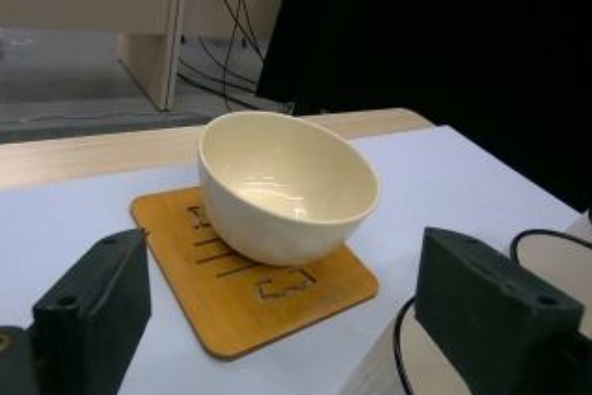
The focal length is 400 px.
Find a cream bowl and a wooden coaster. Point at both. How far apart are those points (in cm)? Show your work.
Cream bowl: at (287, 181), depth: about 31.5 cm
Wooden coaster: at (250, 302), depth: about 25.0 cm
Offset across the image: about 8.7 cm
Depth offset = 31.5 - 25.0 = 6.5 cm
Distance = sqrt(offset across the image^2 + depth offset^2) = sqrt(8.7^2 + 6.5^2) = 10.9 cm
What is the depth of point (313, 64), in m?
1.496
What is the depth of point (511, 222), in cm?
40.7
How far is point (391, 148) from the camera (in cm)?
46.4
